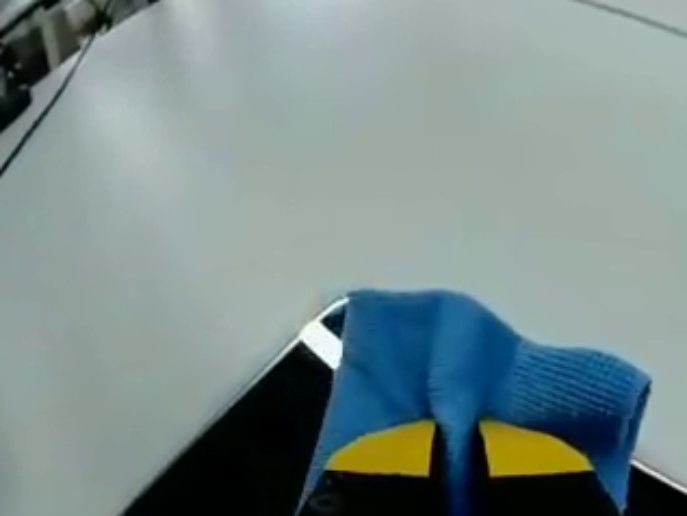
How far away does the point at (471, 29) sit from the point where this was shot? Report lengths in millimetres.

280 millimetres

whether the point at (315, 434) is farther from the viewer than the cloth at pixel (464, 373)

yes

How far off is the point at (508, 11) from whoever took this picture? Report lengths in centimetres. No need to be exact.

29 centimetres

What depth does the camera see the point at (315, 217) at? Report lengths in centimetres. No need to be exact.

20 centimetres

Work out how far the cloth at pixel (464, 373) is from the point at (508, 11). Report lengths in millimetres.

287 millimetres

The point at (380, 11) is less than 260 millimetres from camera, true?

no

